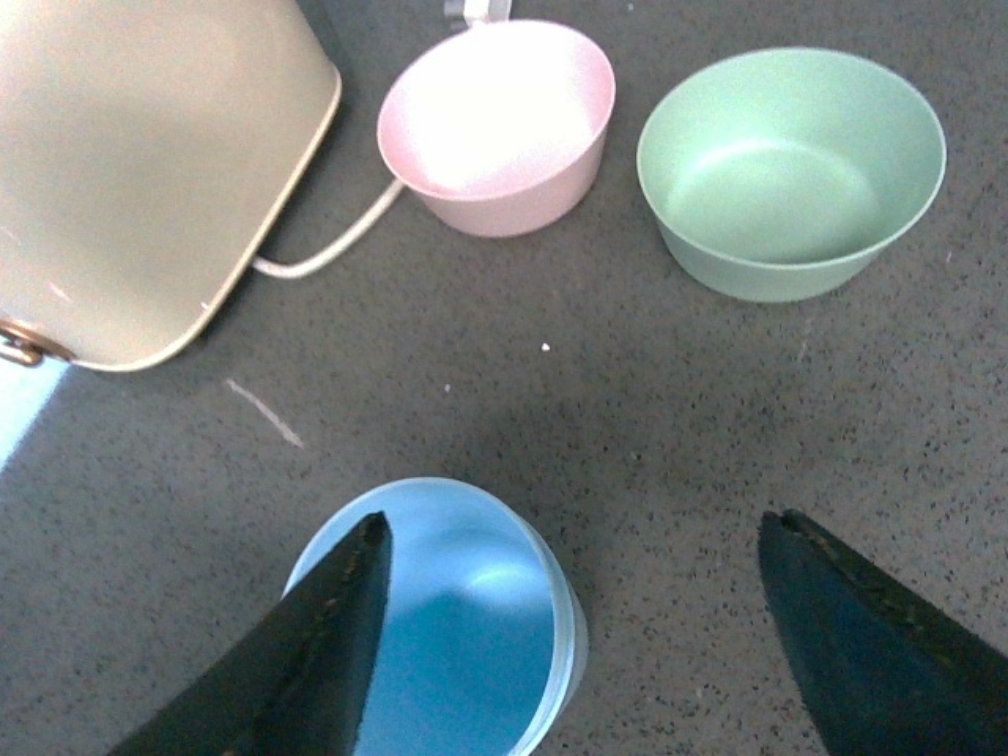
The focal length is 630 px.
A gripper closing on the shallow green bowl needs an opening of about 11.5 centimetres.
